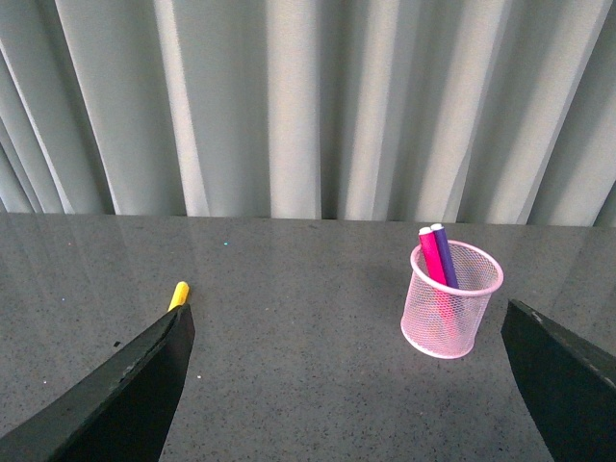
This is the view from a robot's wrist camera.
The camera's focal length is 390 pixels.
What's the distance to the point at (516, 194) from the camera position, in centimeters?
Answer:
64.5 cm
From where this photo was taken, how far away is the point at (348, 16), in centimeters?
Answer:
52.3 cm
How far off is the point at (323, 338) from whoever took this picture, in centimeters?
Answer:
42.7 cm
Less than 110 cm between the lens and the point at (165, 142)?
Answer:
yes
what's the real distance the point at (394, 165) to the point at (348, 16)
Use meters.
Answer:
0.229 m
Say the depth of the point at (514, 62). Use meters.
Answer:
0.567 m
